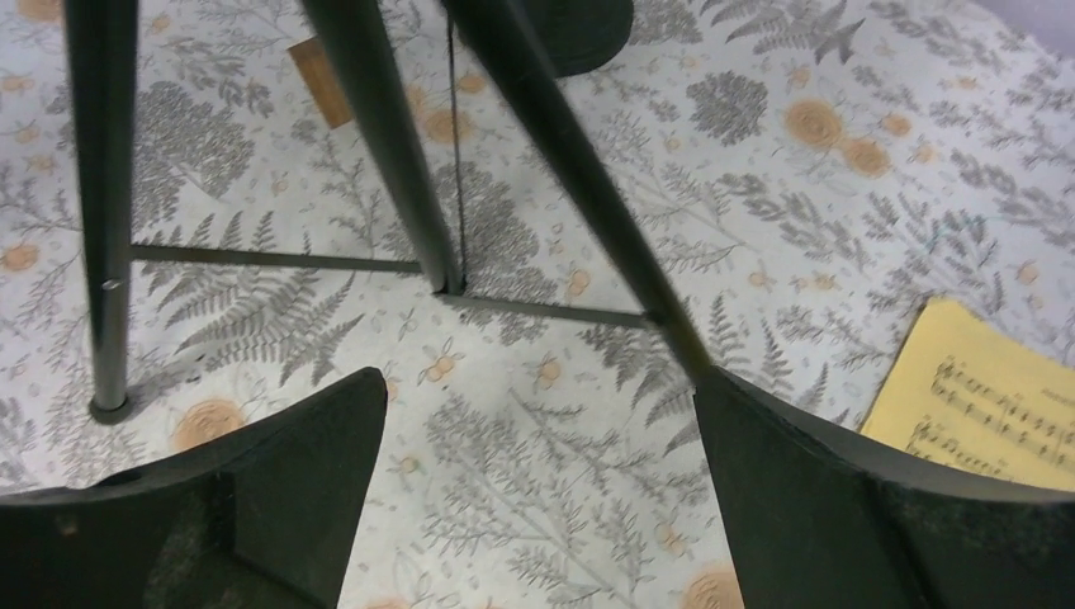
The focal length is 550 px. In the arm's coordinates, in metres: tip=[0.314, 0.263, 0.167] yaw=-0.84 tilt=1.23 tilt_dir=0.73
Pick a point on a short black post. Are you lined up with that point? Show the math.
Short black post: at (95, 81)
Spot straight below the gripper: (542, 447)
Gap right in the picture ~ -0.104 m
Gap up in the picture ~ 0.059 m
Picture right, in the arm's axes = (cos(yaw), sin(yaw)) = (cos(-0.84), sin(-0.84)) = (0.667, -0.745)
Picture up, in the arm's axes = (-sin(yaw), cos(yaw)) = (0.745, 0.667)
Move = gap right * picture right + gap up * picture up = -0.104 * (0.667, -0.745) + 0.059 * (0.745, 0.667) = (-0.025, 0.117) m
Goal = tip + move = (0.314, 0.263) + (-0.025, 0.117) = (0.289, 0.380) m
Distance to move = sqrt((-0.025)**2 + 0.117**2) = 0.120 m
Lined up (within 0.02 m)? 0.120 >= 0.02, so no
